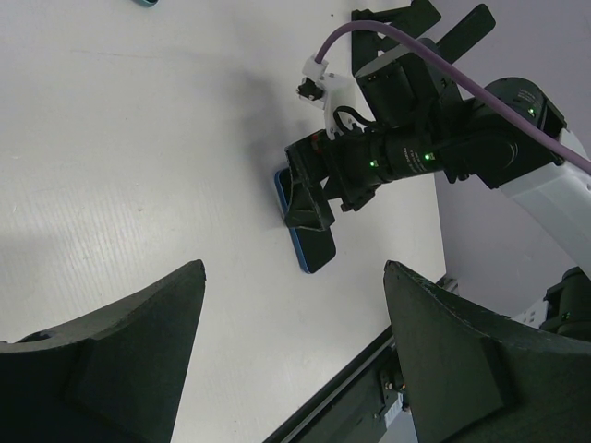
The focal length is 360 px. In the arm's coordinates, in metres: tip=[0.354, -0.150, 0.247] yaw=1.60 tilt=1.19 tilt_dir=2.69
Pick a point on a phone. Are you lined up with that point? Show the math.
Phone: pixel (315, 246)
Going straight down, the gripper lands at: (89, 262)
Error right in the picture ~ 0.279 m
Error up in the picture ~ 0.017 m
Picture right, in the arm's axes = (cos(yaw), sin(yaw)) = (cos(1.60), sin(1.60)) = (-0.029, 1.000)
Picture up, in the arm's axes = (-sin(yaw), cos(yaw)) = (-1.000, -0.029)
Move = error right * picture right + error up * picture up = 0.279 * (-0.029, 1.000) + 0.017 * (-1.000, -0.029) = (-0.025, 0.279) m
Target = tip + move = (0.354, -0.150) + (-0.025, 0.279) = (0.329, 0.129) m
Distance to move = sqrt((-0.025)**2 + 0.279**2) = 0.280 m
Lined up (within 0.02 m)? 0.280 >= 0.02, so no
